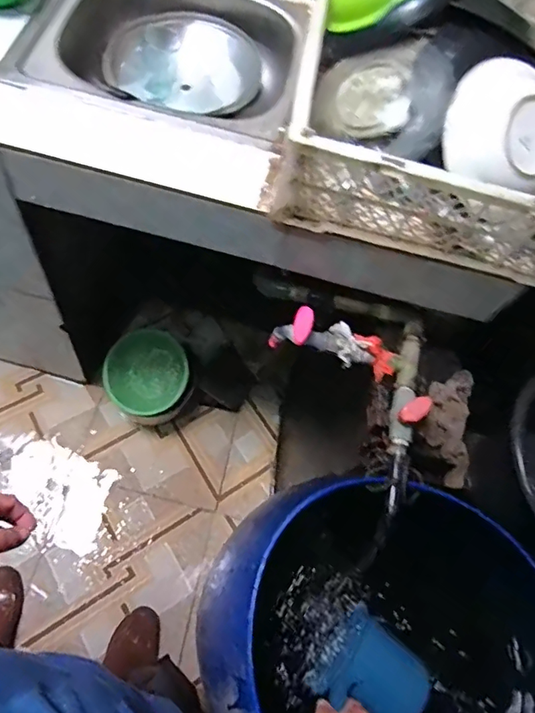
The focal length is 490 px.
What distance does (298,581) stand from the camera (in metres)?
0.775

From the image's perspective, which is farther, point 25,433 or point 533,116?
point 25,433

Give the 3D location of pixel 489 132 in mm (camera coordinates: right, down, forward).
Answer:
(268, -274, 615)

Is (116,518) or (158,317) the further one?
(158,317)

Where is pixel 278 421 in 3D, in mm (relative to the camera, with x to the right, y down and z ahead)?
(28, 194, 1482)

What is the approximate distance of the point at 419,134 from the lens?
1.999 ft

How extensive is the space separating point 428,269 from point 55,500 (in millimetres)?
1111

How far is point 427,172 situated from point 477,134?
127 millimetres

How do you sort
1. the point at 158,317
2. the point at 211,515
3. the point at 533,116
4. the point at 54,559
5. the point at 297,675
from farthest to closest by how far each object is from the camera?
the point at 158,317, the point at 211,515, the point at 54,559, the point at 297,675, the point at 533,116

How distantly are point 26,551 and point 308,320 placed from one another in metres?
0.988

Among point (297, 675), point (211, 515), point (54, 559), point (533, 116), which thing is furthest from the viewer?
point (211, 515)

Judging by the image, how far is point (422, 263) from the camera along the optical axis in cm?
67.9

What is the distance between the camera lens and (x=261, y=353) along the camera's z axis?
5.247 ft

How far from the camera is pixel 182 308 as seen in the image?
1.542 metres

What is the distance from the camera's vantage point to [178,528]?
1.325m

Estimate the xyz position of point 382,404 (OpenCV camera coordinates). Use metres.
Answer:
(0.172, 0.074, 0.758)

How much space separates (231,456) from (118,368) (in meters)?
0.408

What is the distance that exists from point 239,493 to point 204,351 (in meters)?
0.470

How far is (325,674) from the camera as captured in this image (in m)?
0.726

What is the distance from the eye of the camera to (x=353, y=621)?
76.4 centimetres

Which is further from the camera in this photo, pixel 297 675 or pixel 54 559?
pixel 54 559

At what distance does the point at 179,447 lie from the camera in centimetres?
140.3

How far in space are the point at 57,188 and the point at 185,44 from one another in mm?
342
